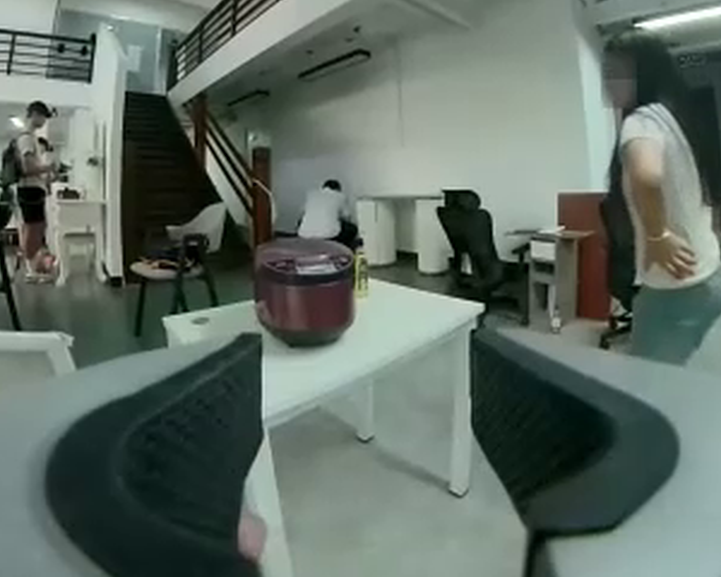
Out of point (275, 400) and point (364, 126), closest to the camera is point (275, 400).
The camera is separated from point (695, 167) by 0.7 m.
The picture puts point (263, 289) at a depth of 0.9 m.
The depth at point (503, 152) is 2.9 m.
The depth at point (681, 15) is 1.8 m.
